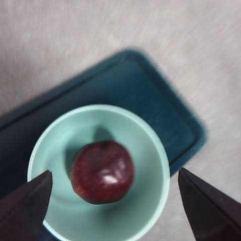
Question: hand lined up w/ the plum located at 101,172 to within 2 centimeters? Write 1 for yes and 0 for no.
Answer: 0

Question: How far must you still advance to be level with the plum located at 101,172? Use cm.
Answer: Approx. 7.3 centimeters.

